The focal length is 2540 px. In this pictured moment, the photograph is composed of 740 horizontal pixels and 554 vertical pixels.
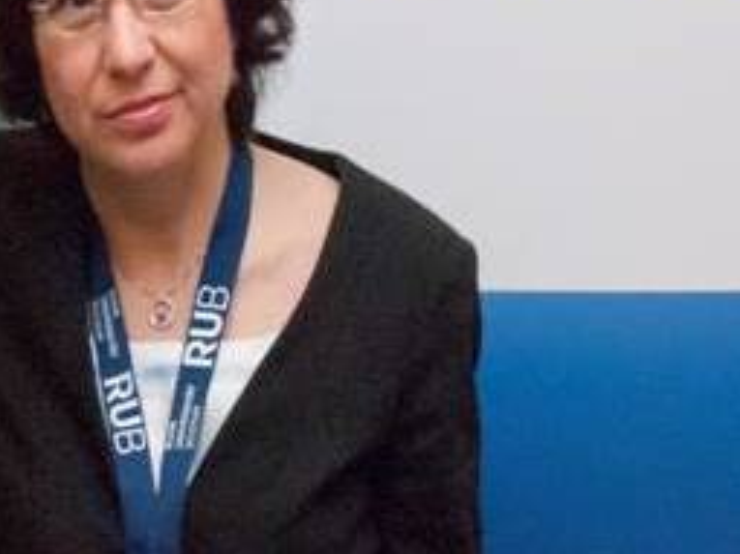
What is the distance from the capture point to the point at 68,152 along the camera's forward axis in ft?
8.54

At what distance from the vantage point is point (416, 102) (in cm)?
315

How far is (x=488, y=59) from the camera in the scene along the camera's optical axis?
3149mm

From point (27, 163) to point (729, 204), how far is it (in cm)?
97

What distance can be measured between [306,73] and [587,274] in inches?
16.8

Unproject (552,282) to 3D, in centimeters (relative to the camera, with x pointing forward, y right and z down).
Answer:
(315, 23, 1)

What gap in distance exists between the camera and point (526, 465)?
319cm

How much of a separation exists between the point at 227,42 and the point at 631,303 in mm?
904

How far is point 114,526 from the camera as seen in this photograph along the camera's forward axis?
2390mm

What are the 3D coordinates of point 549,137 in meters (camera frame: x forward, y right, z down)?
(3.15, 0.22, -0.17)

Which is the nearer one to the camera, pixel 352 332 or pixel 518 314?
pixel 352 332

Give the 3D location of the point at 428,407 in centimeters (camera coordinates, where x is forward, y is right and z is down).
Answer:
(247, 6, 13)

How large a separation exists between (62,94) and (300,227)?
295mm

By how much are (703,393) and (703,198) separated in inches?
9.5

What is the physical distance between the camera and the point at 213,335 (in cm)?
243

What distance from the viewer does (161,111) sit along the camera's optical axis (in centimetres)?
234

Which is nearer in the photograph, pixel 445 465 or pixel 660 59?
pixel 445 465

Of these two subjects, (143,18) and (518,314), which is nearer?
(143,18)

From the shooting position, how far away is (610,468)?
10.4ft

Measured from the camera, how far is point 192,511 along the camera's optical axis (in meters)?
2.37

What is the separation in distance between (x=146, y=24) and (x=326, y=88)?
2.74 ft
